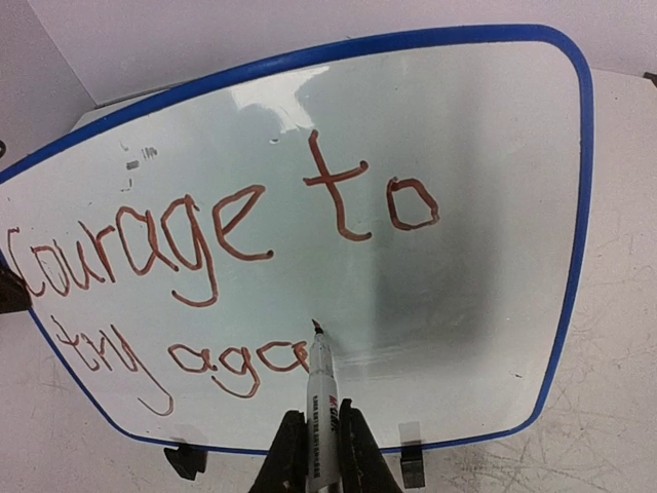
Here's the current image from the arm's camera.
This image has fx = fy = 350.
| true distance point (433, 148) to point (278, 214) | 6 centimeters |
| dist point (207, 60) to point (430, 309) | 61 centimeters |
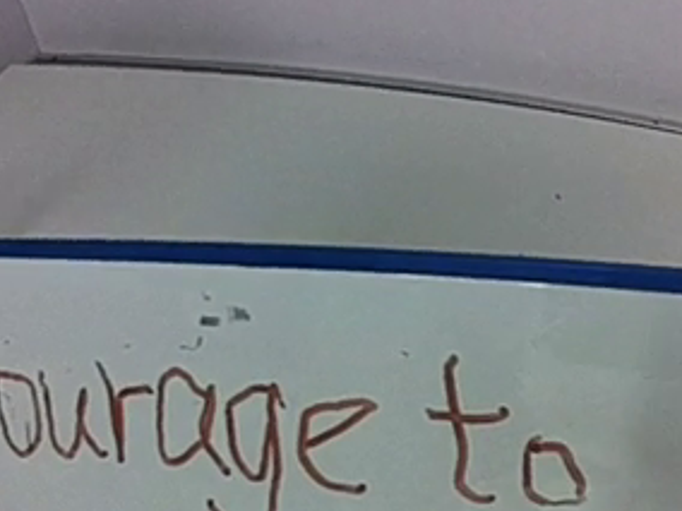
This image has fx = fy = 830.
| true distance point (123, 286) to point (332, 296) | 6 centimeters |
| dist point (70, 308) to point (579, 442) | 15 centimeters |
